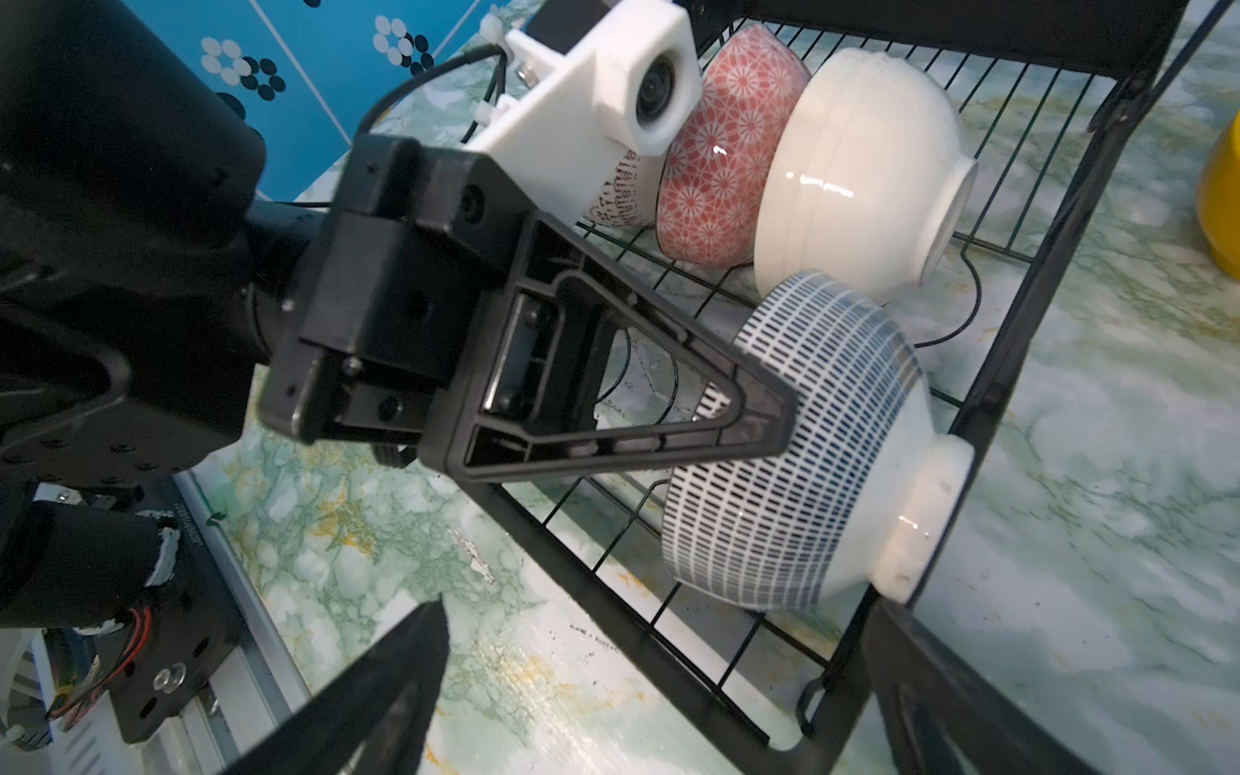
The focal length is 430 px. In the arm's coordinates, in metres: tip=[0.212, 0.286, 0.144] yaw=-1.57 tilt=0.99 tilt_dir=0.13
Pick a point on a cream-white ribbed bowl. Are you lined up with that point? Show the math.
Cream-white ribbed bowl: pixel (867, 175)
Going straight down, the gripper lands at: (700, 634)
Error right in the image ~ 0.084 m
Error up in the image ~ 0.148 m
Image right, in the arm's axes = (cos(yaw), sin(yaw)) = (cos(-1.57), sin(-1.57)) = (0.001, -1.000)
Image up, in the arm's axes = (-sin(yaw), cos(yaw)) = (1.000, 0.001)
Move = error right * image right + error up * image up = 0.084 * (0.001, -1.000) + 0.148 * (1.000, 0.001) = (0.148, -0.084) m
Goal = tip + move = (0.212, 0.286) + (0.148, -0.084) = (0.360, 0.202) m
Length of the move = sqrt(0.148**2 + (-0.084)**2) = 0.170 m
Lined up (within 0.02 m)? 0.170 >= 0.02, so no
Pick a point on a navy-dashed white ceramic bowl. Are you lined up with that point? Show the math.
Navy-dashed white ceramic bowl: pixel (805, 469)
Going straight down, the gripper lands at: (700, 634)
Error right in the image ~ 0.041 m
Error up in the image ~ 0.035 m
Image right, in the arm's axes = (cos(yaw), sin(yaw)) = (cos(-1.57), sin(-1.57)) = (0.001, -1.000)
Image up, in the arm's axes = (-sin(yaw), cos(yaw)) = (1.000, 0.001)
Move = error right * image right + error up * image up = 0.041 * (0.001, -1.000) + 0.035 * (1.000, 0.001) = (0.035, -0.041) m
Goal = tip + move = (0.212, 0.286) + (0.035, -0.041) = (0.247, 0.245) m
Length of the move = sqrt(0.035**2 + (-0.041)**2) = 0.054 m
Lined up (within 0.02 m)? 0.054 >= 0.02, so no
